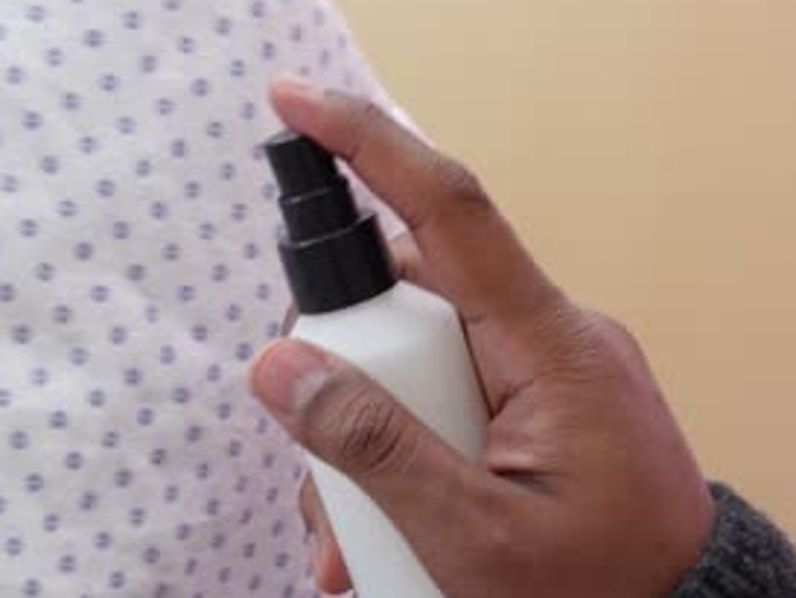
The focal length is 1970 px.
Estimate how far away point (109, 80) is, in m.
0.529
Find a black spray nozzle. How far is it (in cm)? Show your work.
Location: (325, 231)
Edges: (287, 132), (354, 304)
Apparent span = sqrt((354 - 287)**2 + (304 - 132)**2) = 185 px
Real span ~ 4.6 cm
Distance from the camera = focal length * real span / apparent span = 1970 * 4.6 / 185 = 49.0 cm
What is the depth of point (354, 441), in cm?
48.3
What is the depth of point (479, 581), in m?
0.495
